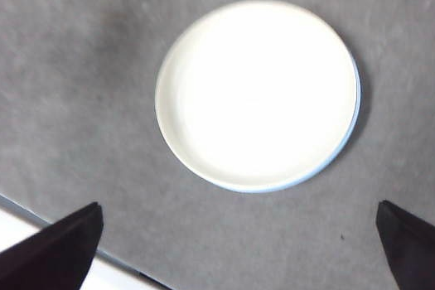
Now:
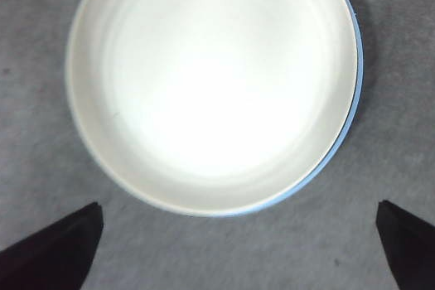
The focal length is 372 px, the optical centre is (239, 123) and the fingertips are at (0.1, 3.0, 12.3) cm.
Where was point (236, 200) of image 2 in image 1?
[262, 181]
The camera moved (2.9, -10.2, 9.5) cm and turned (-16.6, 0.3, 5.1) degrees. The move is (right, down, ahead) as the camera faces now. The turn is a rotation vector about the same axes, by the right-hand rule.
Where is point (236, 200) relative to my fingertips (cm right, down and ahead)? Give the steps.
In image 1: (262, 181)
Lens distortion: small
With the camera's turn undone = (262, 181) rotated by (16.6, -0.3, -5.1) degrees = (260, 70)
Shift in y = 70 − 200 = -130 px
Pixels from centre = 70 − 123 = -53 px
Depth = (focal length × move down − pixels from centre × move ahead) / shift = (372 × (-10.2) − (-53) × 9.5) / (-130) = (-3794.4 − (-503.5)) / (-130) = -3290.9 / (-130) = 25.3 cm
Right of the camera = (x − centre x) × depth / focal length = (236 − 239) × 25.3 / 372 = -0.2 cm
Down from the camera = (y − centre y) × depth / focal length = (200 − 123) × 25.3 / 372 = 5.2 cm
From the fingertips = (right, down, depth) − fingertips = (-0.2, 5.2, 25.3) − (0.1, 3.0, 12.3) = (-0.3, 2.2, 13.0) cm
Between the fingers? no
